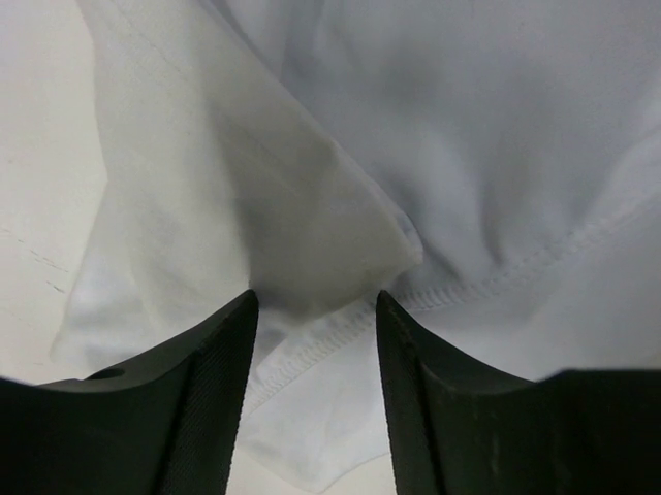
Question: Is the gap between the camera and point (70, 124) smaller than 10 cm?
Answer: no

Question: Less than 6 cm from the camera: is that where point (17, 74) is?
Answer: no

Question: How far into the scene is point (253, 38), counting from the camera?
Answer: 11.3 cm

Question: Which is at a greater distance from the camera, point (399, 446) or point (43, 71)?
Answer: point (43, 71)

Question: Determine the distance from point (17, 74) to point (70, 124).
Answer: 2.2 cm

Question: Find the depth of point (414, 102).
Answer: 11.5 cm

